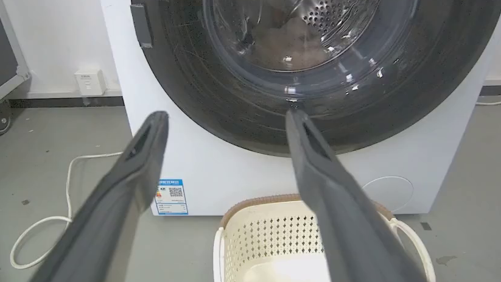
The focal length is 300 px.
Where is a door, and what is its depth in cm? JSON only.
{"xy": [184, 72], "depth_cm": 46.4}
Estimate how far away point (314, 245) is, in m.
0.587
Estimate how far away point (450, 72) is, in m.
0.422
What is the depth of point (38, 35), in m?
1.065
